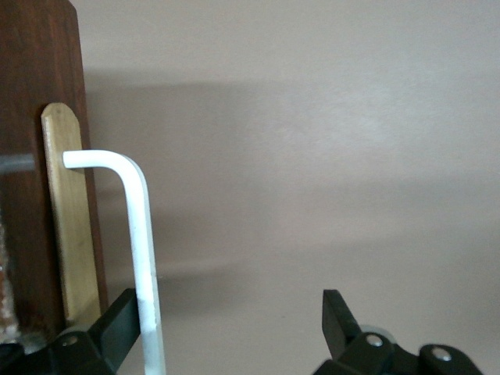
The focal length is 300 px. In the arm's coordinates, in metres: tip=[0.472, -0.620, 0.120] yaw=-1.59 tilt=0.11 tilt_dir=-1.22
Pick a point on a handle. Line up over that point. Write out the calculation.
Handle: pixel (144, 258)
Spot straight below the gripper: (228, 249)
Error right in the picture: about -0.040 m
Error up in the picture: about 0.034 m (as if seen from straight overhead; perspective puts the point's pixel below the landing spot)
Picture right, in the arm's axes = (cos(yaw), sin(yaw)) = (cos(-1.59), sin(-1.59)) = (-0.019, -1.000)
Picture up, in the arm's axes = (-sin(yaw), cos(yaw)) = (1.000, -0.019)
Move = error right * picture right + error up * picture up = -0.040 * (-0.019, -1.000) + 0.034 * (1.000, -0.019) = (0.035, 0.039) m
New position = tip + move = (0.472, -0.620) + (0.035, 0.039) = (0.507, -0.581) m
Length of the move = sqrt(0.035^2 + 0.039^2) = 0.052 m
Lined up to begin with (within 0.02 m)? 0.052 >= 0.02, so no
